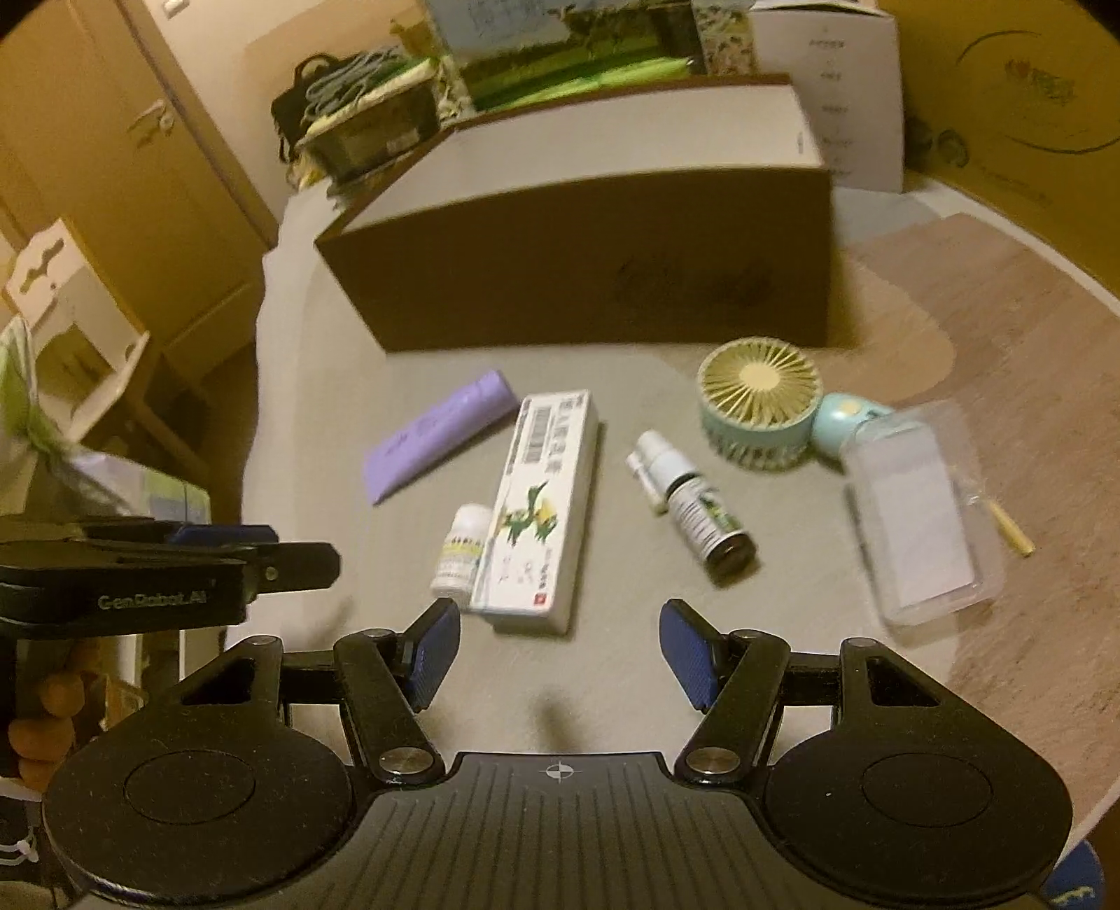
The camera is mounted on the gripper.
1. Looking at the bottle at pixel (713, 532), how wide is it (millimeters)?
Looks like 23 mm.
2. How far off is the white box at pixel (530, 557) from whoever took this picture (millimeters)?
It's 232 mm away.
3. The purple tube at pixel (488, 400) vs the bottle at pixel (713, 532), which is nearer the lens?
Going with the bottle.
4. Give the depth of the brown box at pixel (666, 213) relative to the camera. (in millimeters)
The brown box at pixel (666, 213) sits about 243 mm away.
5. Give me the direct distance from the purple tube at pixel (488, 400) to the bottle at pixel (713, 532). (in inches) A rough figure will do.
6 in
